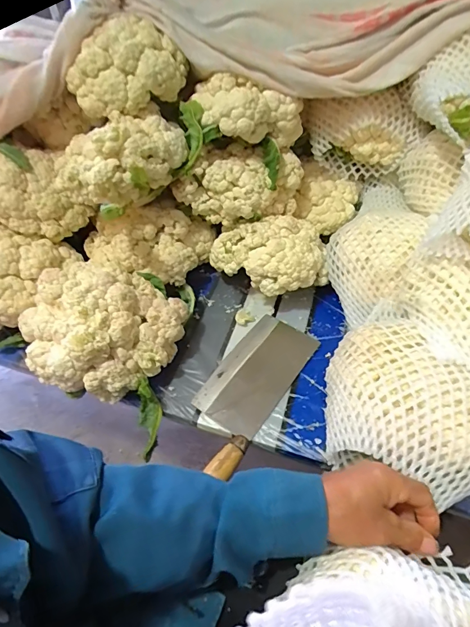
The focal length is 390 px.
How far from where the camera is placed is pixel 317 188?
0.644 meters

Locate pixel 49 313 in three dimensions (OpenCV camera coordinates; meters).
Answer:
(-0.233, 0.000, 0.493)

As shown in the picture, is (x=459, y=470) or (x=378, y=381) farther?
(x=378, y=381)

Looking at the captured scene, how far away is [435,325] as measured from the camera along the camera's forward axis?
1.472ft

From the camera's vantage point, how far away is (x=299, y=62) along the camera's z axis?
1.725 ft

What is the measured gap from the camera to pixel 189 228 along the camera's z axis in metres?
0.605

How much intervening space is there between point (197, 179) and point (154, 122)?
0.094 meters

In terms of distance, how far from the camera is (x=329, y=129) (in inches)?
23.29

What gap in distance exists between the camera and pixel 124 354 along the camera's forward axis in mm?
486

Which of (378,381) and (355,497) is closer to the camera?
(355,497)

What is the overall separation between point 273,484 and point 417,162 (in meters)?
0.481

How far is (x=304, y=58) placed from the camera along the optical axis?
0.530m

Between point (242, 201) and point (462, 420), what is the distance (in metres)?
0.379

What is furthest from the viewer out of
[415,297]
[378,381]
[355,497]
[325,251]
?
[325,251]

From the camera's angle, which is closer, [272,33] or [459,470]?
[459,470]

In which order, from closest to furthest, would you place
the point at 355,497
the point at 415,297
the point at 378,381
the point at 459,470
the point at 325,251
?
the point at 355,497, the point at 459,470, the point at 378,381, the point at 415,297, the point at 325,251

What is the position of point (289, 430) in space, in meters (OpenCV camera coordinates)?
(0.069, 0.149, 0.499)

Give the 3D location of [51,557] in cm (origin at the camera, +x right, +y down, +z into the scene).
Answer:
(-12.5, 16.6, 26.6)

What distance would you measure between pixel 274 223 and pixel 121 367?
29.4cm

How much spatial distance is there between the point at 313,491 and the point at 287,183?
0.423 m

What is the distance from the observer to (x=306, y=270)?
55.7 cm

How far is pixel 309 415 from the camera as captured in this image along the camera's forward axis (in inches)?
19.99

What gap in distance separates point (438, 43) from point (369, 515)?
1.805 ft
